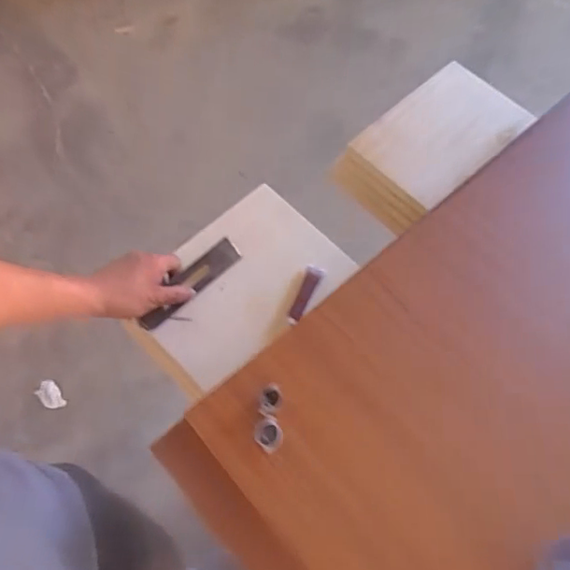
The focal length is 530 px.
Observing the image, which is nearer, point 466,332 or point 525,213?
point 466,332

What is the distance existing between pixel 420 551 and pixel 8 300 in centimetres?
44.6

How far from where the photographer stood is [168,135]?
1.742 metres

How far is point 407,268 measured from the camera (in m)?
0.510

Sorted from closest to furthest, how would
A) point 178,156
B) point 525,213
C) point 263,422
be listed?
point 263,422 → point 525,213 → point 178,156

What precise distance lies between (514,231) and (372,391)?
9.77 inches

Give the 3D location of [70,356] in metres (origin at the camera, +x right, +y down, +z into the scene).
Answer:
(-0.594, 0.198, 1.468)

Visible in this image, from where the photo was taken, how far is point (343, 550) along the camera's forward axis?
0.441 metres

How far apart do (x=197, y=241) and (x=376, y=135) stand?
33.2cm

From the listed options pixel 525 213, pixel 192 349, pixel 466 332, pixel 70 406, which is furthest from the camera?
pixel 70 406

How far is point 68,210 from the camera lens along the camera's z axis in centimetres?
172.0

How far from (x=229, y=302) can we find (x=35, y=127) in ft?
5.110

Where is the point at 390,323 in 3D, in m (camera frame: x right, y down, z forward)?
(0.098, 0.036, 0.495)

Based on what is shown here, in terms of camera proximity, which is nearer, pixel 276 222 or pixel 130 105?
pixel 276 222

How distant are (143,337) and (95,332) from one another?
13.9 cm

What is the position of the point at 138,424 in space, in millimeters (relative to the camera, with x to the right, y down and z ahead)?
(-384, 367, 1392)

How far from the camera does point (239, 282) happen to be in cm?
72.3

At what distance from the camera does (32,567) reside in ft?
1.167

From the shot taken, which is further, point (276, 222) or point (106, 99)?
point (106, 99)

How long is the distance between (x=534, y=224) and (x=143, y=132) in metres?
1.441

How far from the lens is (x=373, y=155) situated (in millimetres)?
821

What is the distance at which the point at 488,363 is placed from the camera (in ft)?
1.696

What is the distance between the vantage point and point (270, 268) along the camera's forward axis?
73.3 cm
